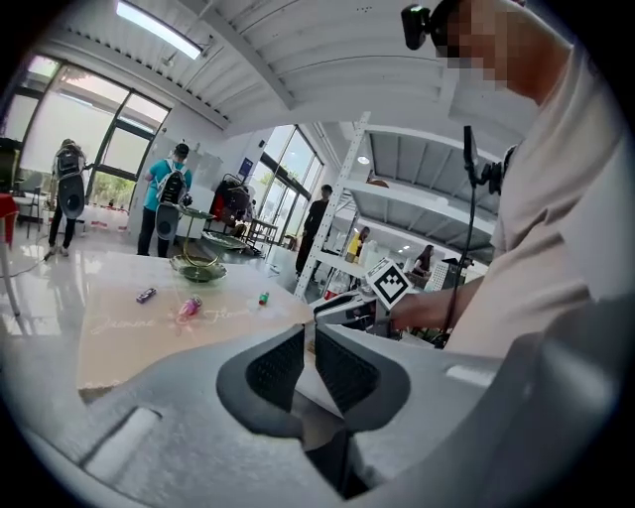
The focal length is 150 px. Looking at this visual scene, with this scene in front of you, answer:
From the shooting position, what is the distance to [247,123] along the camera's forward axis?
2201 millimetres

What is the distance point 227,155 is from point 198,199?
4.427 ft

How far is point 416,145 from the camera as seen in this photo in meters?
0.72

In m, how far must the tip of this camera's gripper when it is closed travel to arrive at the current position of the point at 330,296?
0.96

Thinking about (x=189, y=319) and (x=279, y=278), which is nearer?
(x=189, y=319)

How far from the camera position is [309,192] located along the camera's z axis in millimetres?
6551

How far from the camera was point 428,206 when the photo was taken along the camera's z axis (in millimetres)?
590

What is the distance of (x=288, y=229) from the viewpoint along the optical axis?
626.2cm

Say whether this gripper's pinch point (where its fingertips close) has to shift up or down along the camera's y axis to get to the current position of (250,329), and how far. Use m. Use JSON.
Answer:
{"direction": "down", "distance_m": 0.183}

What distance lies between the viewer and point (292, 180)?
5.31 metres

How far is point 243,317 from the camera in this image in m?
0.45

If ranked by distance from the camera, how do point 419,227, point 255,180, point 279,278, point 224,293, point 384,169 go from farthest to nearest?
point 255,180 > point 279,278 > point 384,169 > point 419,227 > point 224,293

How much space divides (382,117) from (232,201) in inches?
117.96

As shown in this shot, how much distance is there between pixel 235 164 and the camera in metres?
3.10

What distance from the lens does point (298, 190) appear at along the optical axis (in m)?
5.86

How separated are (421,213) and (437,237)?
458 millimetres

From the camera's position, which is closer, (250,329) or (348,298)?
(348,298)

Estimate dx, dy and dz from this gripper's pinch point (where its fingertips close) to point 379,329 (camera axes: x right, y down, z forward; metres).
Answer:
(0.123, 0.103, 0.157)

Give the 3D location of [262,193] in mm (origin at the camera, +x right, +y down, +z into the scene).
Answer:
(-1643, -1849, 4495)

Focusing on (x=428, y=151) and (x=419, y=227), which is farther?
(x=419, y=227)

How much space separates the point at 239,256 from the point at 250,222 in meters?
1.42

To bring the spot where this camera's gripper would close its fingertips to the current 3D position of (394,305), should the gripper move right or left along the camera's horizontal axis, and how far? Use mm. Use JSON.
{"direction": "right", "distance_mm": 145}

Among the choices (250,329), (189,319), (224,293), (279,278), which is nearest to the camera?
(189,319)

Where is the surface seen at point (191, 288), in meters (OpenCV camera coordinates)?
(-0.448, 0.135, 0.457)

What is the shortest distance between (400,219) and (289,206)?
532.1cm

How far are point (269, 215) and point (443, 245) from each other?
5007mm

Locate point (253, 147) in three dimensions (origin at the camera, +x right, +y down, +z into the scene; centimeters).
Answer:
(-157.7, -273.3, 331.4)
